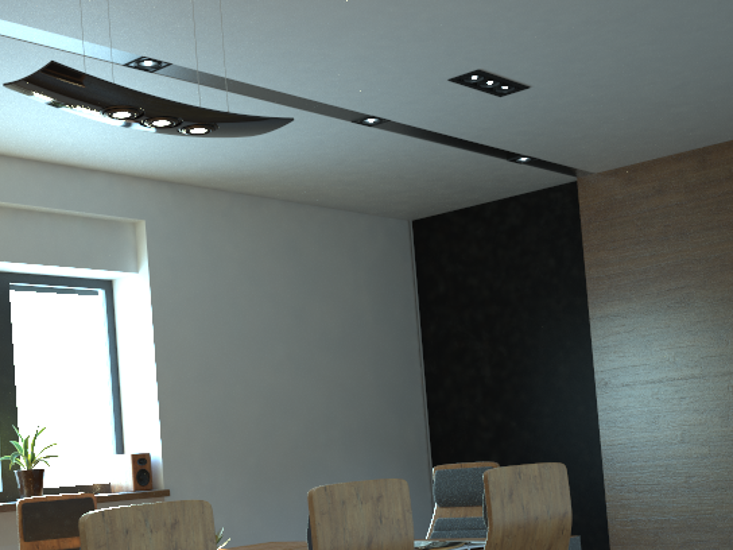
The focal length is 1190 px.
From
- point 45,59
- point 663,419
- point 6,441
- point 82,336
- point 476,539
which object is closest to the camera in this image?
point 476,539

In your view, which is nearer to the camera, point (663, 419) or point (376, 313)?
point (663, 419)

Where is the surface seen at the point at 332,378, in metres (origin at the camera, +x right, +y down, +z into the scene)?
(-0.34, 1.02, 11.74)

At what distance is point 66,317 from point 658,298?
17.4 ft

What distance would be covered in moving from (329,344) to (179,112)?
7.35 metres

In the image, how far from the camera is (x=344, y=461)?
38.3ft

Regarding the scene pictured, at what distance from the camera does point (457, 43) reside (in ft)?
25.1

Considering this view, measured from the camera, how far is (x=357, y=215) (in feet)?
40.9

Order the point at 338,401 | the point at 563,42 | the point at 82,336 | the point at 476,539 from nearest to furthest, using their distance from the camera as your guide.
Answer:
the point at 476,539, the point at 563,42, the point at 82,336, the point at 338,401

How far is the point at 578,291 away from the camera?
11717mm

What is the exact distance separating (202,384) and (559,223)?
3943 millimetres

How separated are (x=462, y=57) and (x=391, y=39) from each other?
25.2 inches

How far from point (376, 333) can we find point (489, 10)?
18.7ft

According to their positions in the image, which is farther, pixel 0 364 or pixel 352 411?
pixel 352 411

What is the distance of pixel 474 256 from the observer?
493 inches

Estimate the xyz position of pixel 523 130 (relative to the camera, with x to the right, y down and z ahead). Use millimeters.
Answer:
(1259, -1153, 9814)

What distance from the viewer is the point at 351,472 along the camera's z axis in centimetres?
1173

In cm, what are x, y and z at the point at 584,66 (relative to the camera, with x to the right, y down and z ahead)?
(147, -140, 833)

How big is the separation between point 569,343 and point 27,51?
6.40 meters

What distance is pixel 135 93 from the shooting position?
436 centimetres

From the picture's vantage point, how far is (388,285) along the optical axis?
12.7 m

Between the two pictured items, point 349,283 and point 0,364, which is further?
point 349,283

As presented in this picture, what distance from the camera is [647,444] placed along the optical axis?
36.2 ft
